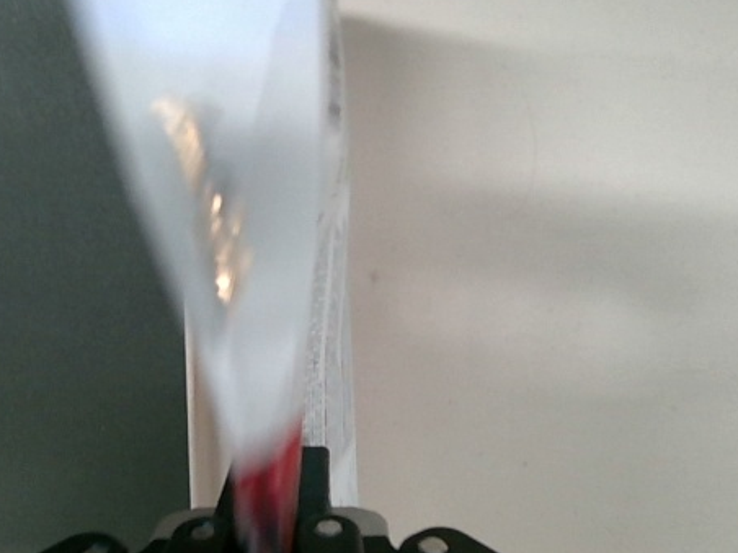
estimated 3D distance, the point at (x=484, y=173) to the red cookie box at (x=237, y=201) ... 5.0 in
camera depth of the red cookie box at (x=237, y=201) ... 4.8 in
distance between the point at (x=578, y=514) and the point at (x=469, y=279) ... 4.4 in
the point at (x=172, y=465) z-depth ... 10.1 in
